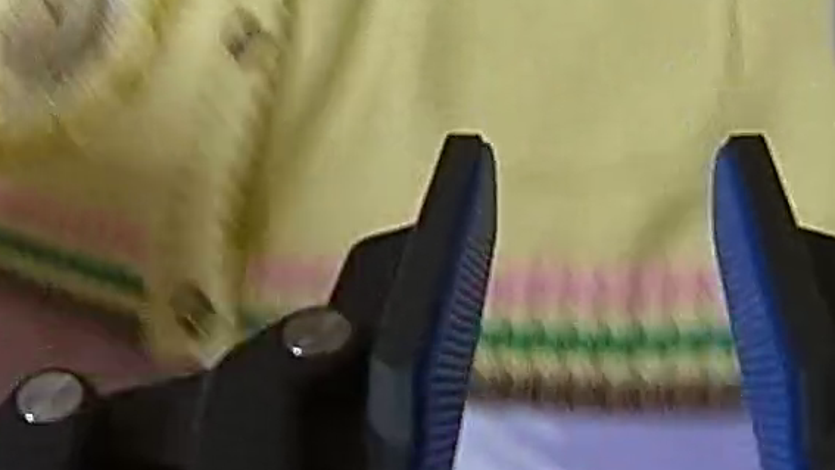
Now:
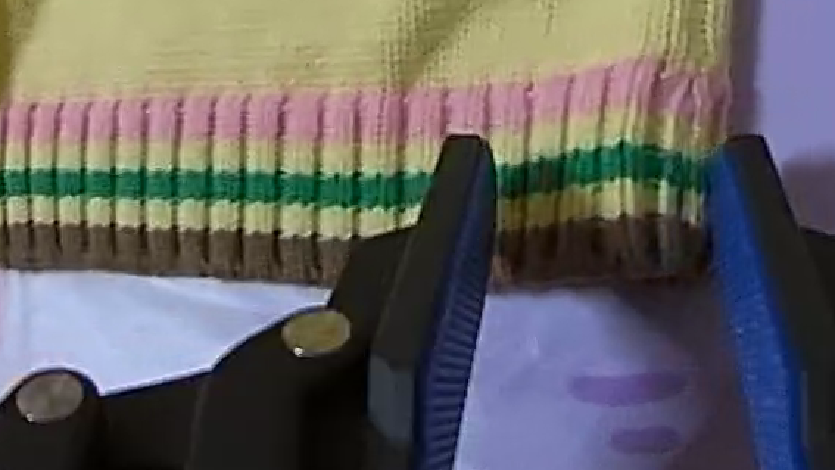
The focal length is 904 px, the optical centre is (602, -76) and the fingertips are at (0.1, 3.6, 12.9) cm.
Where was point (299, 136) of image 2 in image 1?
[551, 297]
